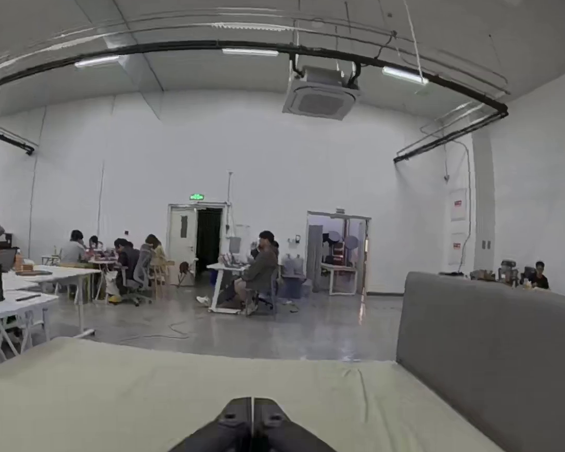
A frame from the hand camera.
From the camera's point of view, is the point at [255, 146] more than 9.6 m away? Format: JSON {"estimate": false}
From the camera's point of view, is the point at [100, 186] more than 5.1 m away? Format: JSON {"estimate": true}
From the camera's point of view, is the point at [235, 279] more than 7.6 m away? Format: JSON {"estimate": false}
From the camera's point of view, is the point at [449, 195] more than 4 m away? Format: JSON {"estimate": true}
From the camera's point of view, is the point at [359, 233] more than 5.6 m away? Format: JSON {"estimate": true}
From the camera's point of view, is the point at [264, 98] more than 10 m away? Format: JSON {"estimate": false}
